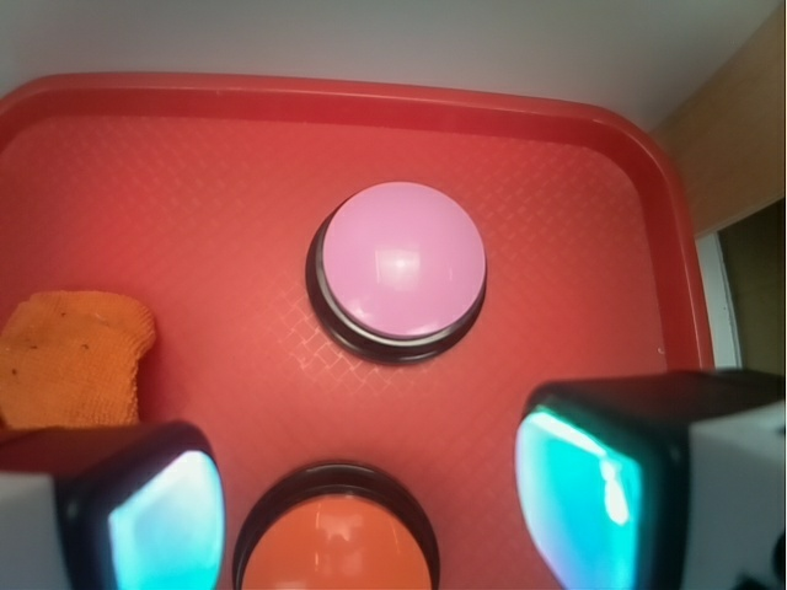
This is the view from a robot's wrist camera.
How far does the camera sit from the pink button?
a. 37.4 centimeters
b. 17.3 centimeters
b
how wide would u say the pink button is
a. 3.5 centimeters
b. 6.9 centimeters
b
